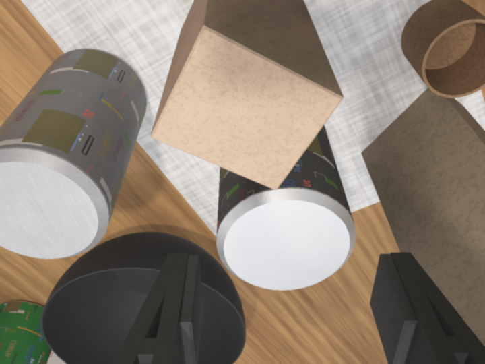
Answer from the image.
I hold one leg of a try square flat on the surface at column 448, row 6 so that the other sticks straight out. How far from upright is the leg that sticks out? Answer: 90 degrees
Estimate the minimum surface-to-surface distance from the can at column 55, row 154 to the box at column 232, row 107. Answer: 40 millimetres
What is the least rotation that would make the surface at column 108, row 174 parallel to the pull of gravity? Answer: 0 degrees
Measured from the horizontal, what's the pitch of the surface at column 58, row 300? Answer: 73 degrees
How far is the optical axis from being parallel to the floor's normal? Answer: 37 degrees
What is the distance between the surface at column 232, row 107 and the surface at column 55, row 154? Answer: 81 millimetres
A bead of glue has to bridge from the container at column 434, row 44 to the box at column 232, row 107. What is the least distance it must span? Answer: 65 millimetres
